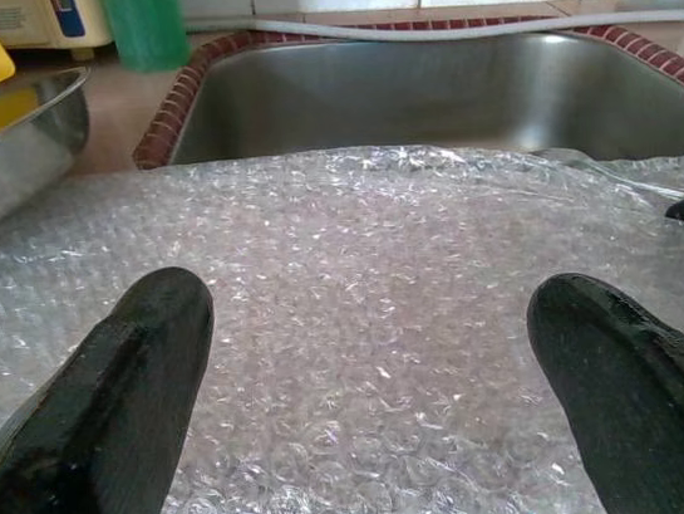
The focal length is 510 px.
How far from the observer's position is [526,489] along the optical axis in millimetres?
129

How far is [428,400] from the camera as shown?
5.70 inches

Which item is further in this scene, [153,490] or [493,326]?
[493,326]

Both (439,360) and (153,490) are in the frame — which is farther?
(439,360)

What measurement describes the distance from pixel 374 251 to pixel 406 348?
0.047m

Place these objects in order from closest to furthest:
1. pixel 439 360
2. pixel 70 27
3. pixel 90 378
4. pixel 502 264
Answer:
1. pixel 90 378
2. pixel 439 360
3. pixel 502 264
4. pixel 70 27

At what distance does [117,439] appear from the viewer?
6.3cm

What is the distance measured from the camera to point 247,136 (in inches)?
20.39

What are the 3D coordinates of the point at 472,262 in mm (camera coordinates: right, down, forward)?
(48, 2, 187)

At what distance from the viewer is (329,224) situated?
20.8 cm

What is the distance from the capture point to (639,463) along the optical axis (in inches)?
2.69

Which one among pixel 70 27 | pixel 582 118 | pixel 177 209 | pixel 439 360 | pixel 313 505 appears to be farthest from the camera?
pixel 582 118

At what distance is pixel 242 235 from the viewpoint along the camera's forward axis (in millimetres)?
205

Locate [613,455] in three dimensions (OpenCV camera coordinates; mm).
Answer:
(40, 30, 74)

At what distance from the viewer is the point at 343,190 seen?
22.4 centimetres

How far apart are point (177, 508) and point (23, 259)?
4.94 inches

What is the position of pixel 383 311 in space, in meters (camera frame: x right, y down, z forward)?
(0.014, 0.018, 0.171)

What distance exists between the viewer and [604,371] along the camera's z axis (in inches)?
3.03

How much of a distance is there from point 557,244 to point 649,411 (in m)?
0.135

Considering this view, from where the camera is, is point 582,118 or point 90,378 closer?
point 90,378

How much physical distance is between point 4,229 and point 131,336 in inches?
6.82

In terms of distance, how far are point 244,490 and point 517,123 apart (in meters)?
0.527

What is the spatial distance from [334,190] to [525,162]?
0.089 metres
